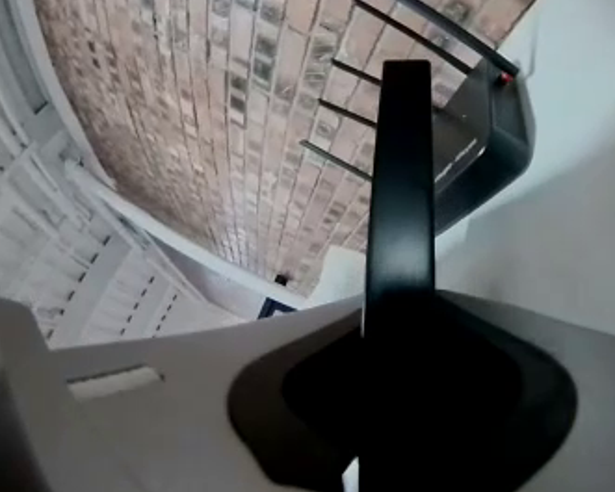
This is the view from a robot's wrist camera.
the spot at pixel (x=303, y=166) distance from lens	80 centimeters
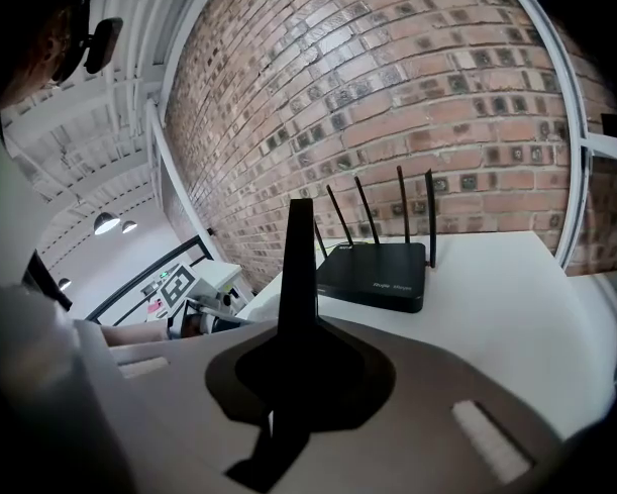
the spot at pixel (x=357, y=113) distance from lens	33 centimeters
